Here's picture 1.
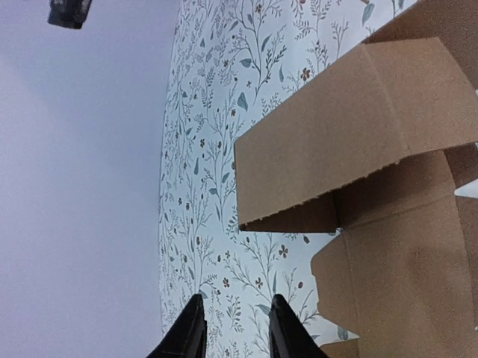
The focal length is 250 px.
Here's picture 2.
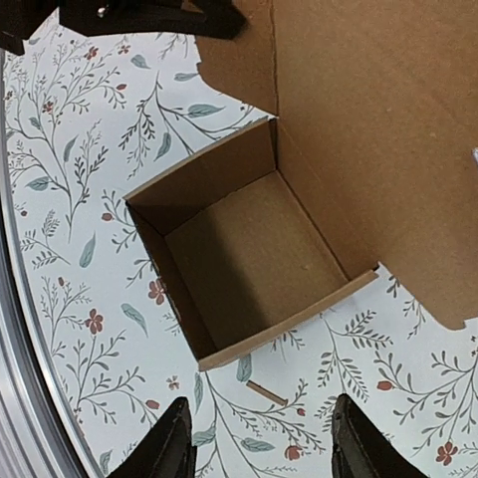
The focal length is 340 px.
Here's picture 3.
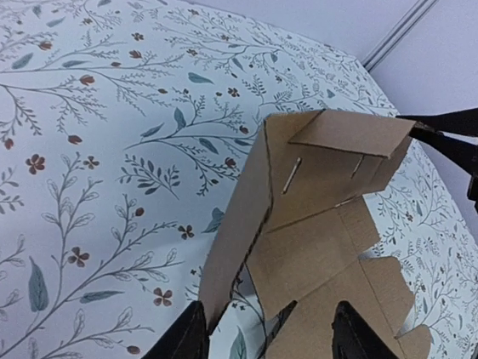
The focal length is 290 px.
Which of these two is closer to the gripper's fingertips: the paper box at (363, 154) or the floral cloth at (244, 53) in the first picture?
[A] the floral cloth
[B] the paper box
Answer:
[B]
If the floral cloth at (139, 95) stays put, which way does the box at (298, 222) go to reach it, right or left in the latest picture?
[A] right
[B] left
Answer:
[B]
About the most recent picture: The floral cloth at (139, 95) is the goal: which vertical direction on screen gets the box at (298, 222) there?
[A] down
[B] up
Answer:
[B]
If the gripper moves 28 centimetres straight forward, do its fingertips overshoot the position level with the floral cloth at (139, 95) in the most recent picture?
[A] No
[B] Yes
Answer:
[B]
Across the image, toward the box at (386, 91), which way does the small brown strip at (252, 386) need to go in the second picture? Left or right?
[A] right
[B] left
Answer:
[A]
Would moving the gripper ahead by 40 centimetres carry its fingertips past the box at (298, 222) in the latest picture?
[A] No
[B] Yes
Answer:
[B]
